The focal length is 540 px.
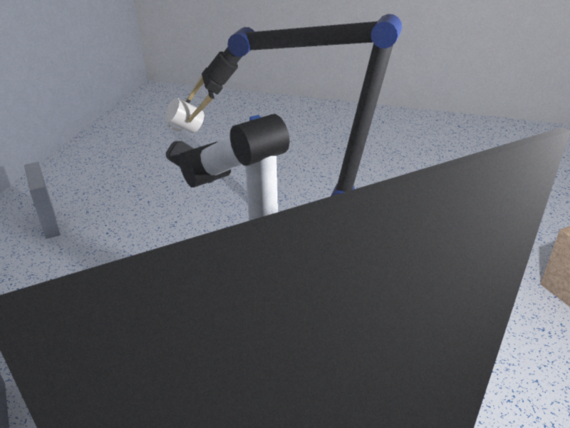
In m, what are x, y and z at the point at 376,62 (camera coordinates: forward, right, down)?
(1.452, 0.246, -0.407)

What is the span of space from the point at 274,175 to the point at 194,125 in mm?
703

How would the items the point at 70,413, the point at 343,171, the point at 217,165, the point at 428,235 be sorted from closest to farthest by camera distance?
the point at 70,413 < the point at 428,235 < the point at 217,165 < the point at 343,171

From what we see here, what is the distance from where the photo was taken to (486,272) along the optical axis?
1.290 m

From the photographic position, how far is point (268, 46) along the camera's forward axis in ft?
5.203

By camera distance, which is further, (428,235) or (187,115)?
(187,115)

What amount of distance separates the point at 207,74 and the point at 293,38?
1.016ft

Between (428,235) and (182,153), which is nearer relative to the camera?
(428,235)

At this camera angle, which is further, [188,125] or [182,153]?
[188,125]

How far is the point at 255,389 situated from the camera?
3.651 ft

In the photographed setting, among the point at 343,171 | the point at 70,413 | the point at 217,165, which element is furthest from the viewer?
the point at 343,171

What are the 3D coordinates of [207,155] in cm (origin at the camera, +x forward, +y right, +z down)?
(121.1, -17.3, -13.0)

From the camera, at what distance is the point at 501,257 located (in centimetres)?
128.7

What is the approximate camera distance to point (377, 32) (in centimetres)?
139.6

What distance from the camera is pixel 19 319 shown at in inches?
30.32

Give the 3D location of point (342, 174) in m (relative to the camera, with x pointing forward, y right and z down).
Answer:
(1.690, 0.179, -0.124)

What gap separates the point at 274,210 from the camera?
120.6 centimetres

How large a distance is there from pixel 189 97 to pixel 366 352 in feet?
3.365

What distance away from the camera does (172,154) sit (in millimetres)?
1372

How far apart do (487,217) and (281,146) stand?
0.475 meters

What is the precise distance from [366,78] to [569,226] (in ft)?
5.201

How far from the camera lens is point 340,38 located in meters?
1.467

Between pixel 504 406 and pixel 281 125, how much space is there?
1671mm
